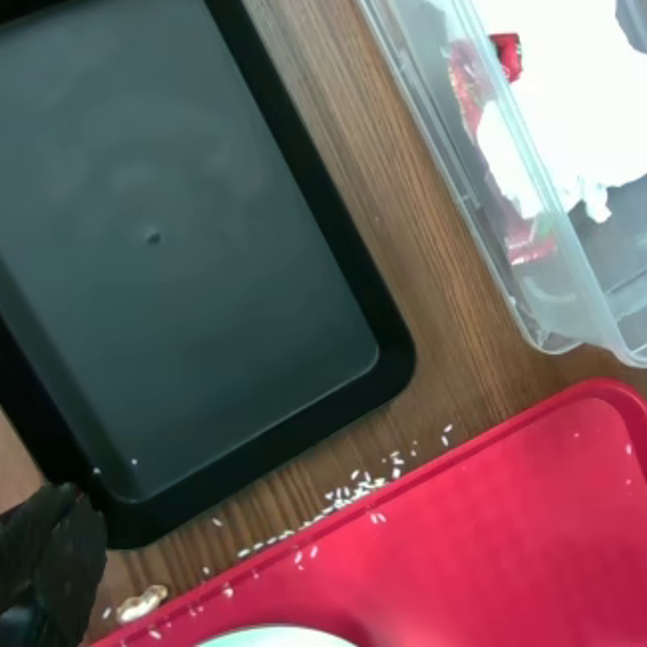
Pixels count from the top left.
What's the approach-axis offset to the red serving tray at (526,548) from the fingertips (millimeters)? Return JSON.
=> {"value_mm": 230}
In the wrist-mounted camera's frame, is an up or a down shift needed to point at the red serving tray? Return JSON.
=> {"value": "down"}
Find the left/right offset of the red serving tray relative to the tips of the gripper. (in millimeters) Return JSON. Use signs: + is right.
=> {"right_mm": 75}
